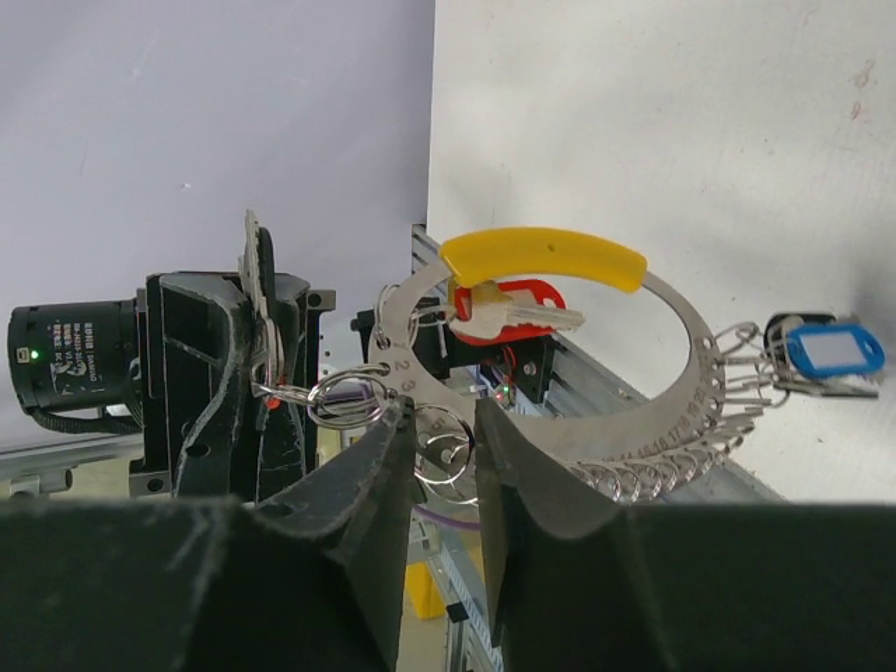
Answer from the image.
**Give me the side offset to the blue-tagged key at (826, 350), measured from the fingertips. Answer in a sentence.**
The side offset from the fingertips to the blue-tagged key at (826, 350) works out to 150 mm right.

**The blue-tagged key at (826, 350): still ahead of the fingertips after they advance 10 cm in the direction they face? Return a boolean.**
false

